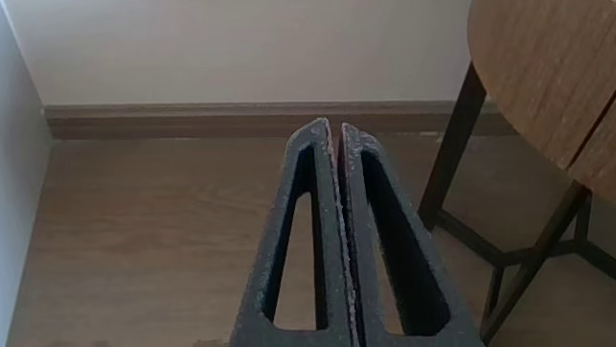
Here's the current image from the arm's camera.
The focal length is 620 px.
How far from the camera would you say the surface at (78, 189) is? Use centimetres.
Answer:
106.6
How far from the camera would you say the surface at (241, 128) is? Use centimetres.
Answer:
111.2
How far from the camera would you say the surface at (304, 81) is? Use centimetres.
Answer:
102.6
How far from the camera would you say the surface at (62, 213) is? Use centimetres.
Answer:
103.5
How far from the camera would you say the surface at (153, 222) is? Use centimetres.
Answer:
102.6
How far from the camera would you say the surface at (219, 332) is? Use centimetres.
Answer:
91.0
